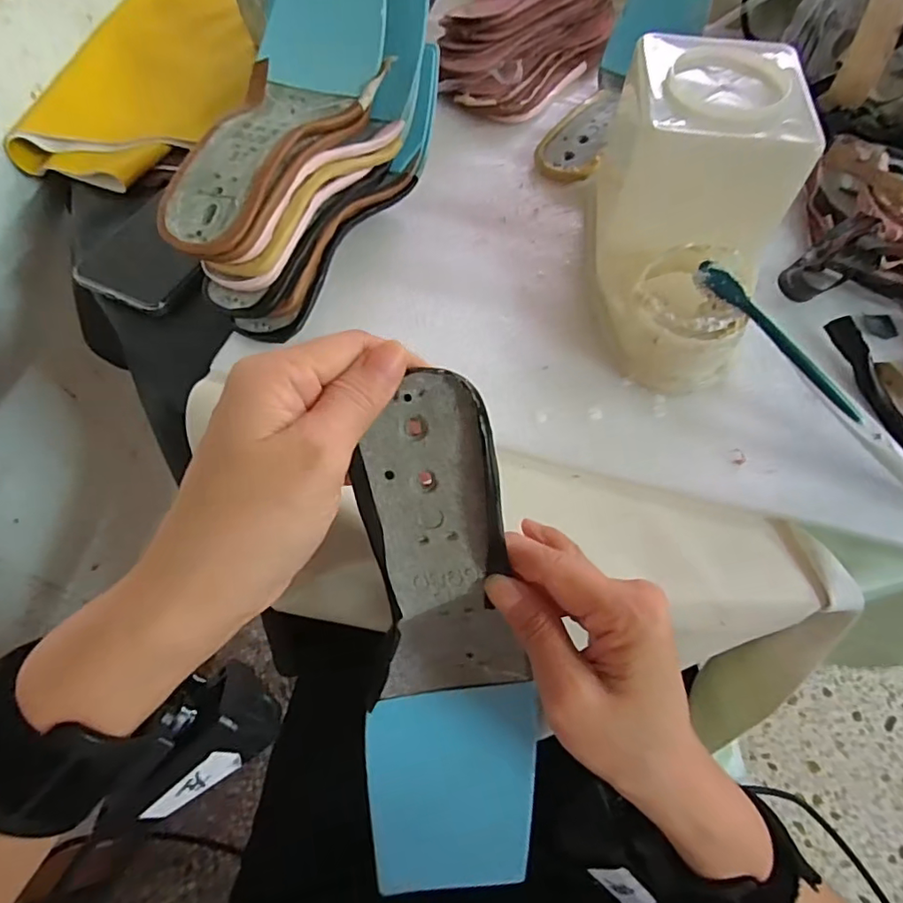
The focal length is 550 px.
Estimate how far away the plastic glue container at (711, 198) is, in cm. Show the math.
Opposite edges: (758, 42), (644, 386)
True span ≈ 22.9 cm
Apparent span = √((758 - 644)² + (386 - 42)²) = 362 px
Depth = focal length × true span / apparent span = 550 × 22.9 / 362 = 34.8 cm
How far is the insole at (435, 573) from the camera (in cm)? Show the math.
Opposite edges: (432, 366), (459, 888)
True span ≈ 23.4 cm
Apparent span = √((459 - 432)² + (888 - 366)²) = 523 px
Depth = focal length × true span / apparent span = 550 × 23.4 / 523 = 24.6 cm
